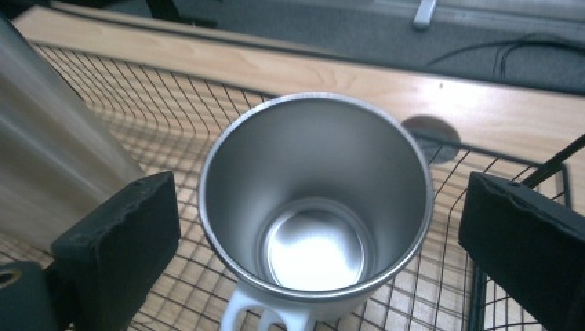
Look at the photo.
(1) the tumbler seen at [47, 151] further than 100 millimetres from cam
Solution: Yep.
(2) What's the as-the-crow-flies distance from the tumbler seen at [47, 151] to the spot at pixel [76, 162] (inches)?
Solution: 0.7
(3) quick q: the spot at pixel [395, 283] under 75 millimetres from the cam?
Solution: Nope.
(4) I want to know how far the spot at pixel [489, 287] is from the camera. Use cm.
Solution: 17.8
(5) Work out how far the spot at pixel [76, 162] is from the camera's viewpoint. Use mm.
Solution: 170
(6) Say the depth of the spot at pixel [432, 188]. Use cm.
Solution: 10.9
